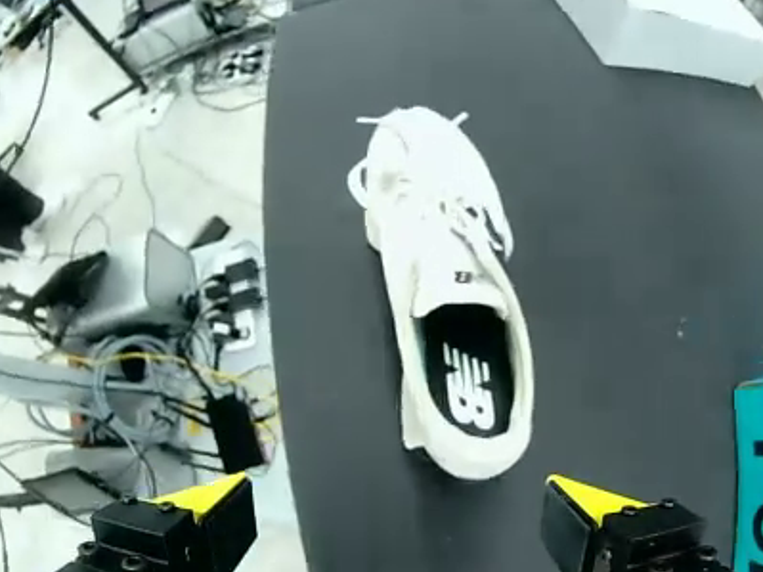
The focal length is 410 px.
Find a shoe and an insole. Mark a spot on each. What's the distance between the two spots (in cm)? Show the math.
Shoe: pixel (425, 190), depth ≈ 25.2 cm
Insole: pixel (467, 358), depth ≈ 27.1 cm
Gap in the image plane ≈ 11.4 cm
Depth gap = 27.1 - 25.2 = 1.9 cm
Total distance = sqrt(gap in the image plane^2 + depth gap^2) = sqrt(11.4^2 + 1.9^2) = 11.6 cm
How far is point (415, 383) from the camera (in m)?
0.23
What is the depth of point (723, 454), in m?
0.28
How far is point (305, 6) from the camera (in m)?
0.41
